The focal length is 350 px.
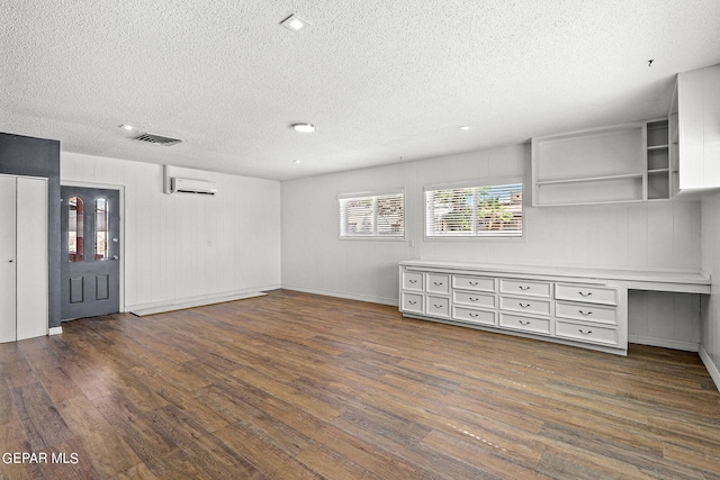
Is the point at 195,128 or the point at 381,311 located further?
the point at 381,311

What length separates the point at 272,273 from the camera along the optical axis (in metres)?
8.26

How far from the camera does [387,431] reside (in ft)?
7.60

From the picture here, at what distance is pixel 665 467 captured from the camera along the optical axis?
196 cm

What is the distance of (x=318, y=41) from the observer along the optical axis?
2.28m

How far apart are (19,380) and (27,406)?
0.69m

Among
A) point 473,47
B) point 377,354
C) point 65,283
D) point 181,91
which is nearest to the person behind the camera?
point 473,47

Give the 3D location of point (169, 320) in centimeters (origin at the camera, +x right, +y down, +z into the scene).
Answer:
(-285, 121, 522)

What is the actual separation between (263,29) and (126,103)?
2.02 metres

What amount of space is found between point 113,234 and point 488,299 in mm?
5945

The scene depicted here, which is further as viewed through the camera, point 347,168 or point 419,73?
point 347,168

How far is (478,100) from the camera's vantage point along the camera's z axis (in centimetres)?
333

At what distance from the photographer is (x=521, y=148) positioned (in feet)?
16.1

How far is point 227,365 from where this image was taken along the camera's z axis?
11.4 ft

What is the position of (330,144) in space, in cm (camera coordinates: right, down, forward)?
(-42, -134, 490)

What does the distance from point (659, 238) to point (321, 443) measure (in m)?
4.28

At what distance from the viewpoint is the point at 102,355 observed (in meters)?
3.76

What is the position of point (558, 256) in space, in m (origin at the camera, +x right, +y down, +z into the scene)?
(2.63, 0.22, 4.62)

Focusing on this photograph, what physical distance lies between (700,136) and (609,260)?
188cm

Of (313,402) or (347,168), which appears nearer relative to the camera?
(313,402)

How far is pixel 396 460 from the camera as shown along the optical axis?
2018mm

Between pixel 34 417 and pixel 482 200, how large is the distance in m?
5.39

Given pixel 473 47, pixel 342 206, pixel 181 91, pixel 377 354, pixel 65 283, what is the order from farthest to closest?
1. pixel 342 206
2. pixel 65 283
3. pixel 377 354
4. pixel 181 91
5. pixel 473 47
